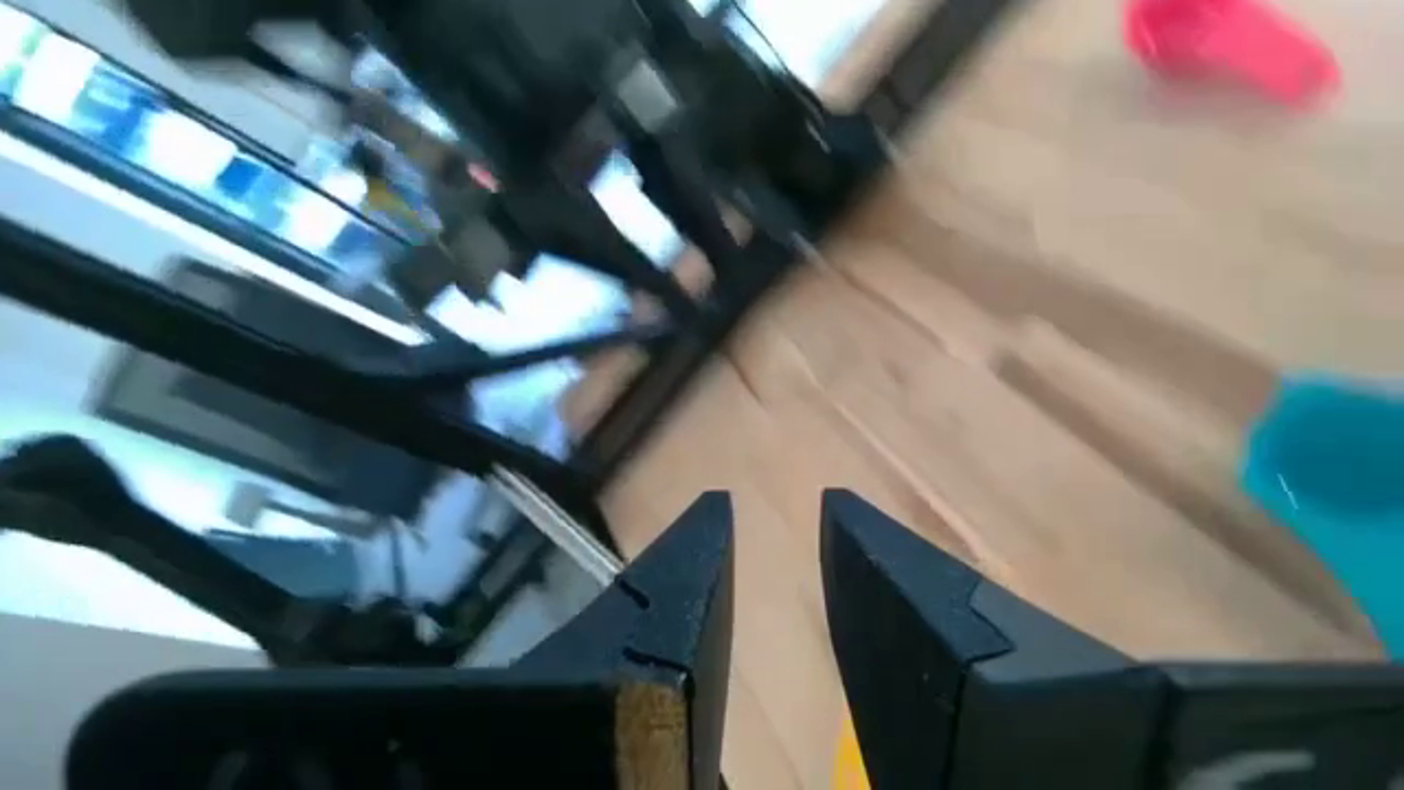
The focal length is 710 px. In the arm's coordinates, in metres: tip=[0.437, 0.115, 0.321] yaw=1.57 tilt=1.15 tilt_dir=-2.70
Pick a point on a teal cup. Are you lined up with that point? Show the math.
Teal cup: at (1328, 470)
Going straight down, the gripper lands at: (1262, 754)
Error right in the picture: about 0.068 m
Error up in the picture: about 0.108 m
Picture right, in the arm's axes = (cos(yaw), sin(yaw)) = (cos(1.57), sin(1.57)) = (0.001, 1.000)
Picture up, in the arm's axes = (-sin(yaw), cos(yaw)) = (-1.000, 0.001)
Move = error right * picture right + error up * picture up = 0.068 * (0.001, 1.000) + 0.108 * (-1.000, 0.001) = (-0.108, 0.068) m
Goal = tip + move = (0.437, 0.115) + (-0.108, 0.068) = (0.329, 0.183) m
Length of the move = sqrt((-0.108)^2 + 0.068^2) = 0.128 m
Lined up (within 0.02 m)? 0.128 >= 0.02, so no
